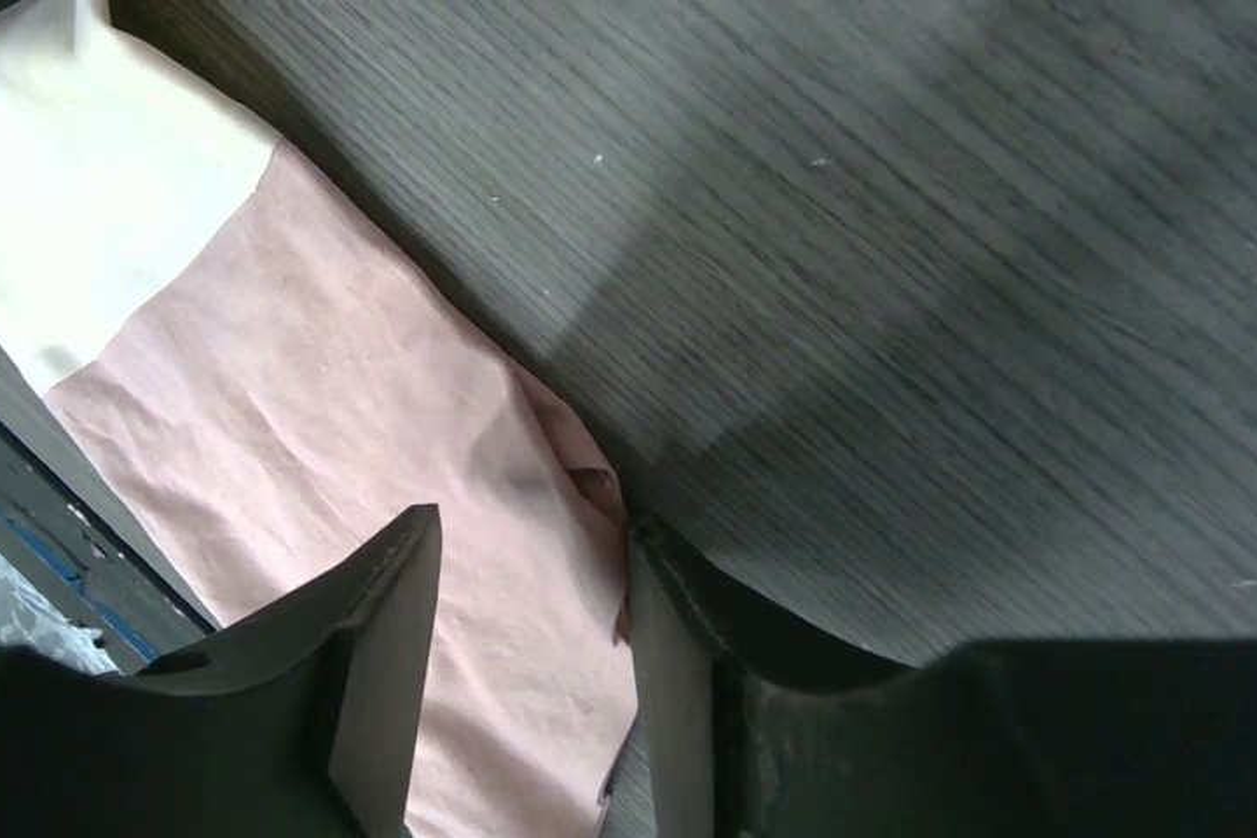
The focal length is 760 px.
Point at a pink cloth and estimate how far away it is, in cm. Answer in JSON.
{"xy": [297, 402], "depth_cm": 18.2}
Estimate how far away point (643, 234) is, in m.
0.118
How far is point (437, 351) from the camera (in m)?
0.149
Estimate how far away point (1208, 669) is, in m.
0.034
